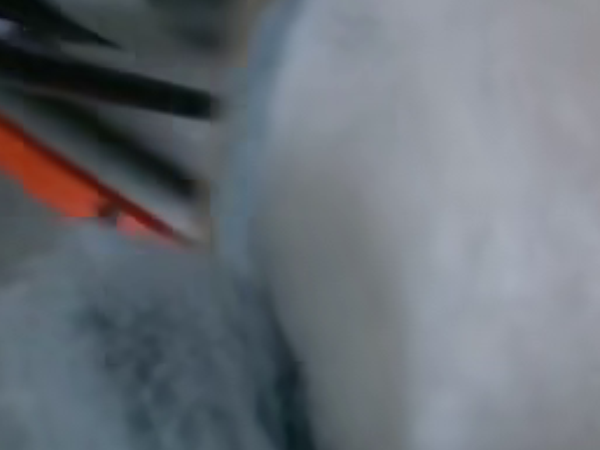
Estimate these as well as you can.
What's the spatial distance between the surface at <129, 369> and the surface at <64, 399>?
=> From the surface at <129, 369> to the surface at <64, 399> it is 0.5 cm.
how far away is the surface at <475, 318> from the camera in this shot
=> In camera coordinates, the surface at <475, 318> has a depth of 6.3 cm.
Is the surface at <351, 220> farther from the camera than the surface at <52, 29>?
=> Nope
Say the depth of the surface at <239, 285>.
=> The camera sees the surface at <239, 285> at a depth of 7.2 cm.
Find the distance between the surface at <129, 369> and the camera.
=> From where the picture was taken, the surface at <129, 369> is about 6.6 cm away.
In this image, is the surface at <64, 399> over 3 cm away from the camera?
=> Yep
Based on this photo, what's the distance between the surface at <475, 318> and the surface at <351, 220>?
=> The distance of the surface at <475, 318> from the surface at <351, 220> is about 1.2 cm.
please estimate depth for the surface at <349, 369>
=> The surface at <349, 369> has a depth from the camera of 6.5 cm.
